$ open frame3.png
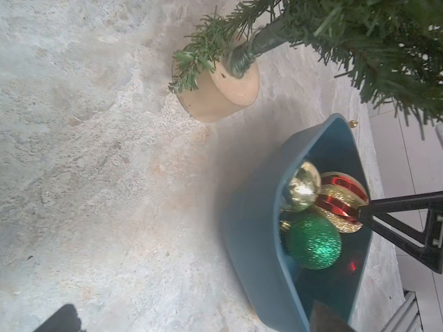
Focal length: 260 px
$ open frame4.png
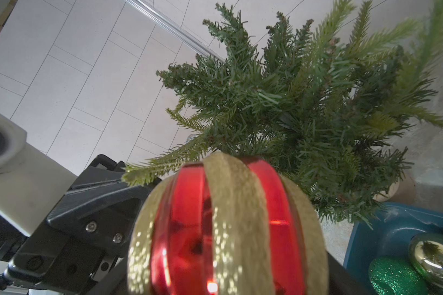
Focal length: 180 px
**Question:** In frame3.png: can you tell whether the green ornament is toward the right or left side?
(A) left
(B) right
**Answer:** (B)

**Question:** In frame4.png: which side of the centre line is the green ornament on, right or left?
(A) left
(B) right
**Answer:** (B)

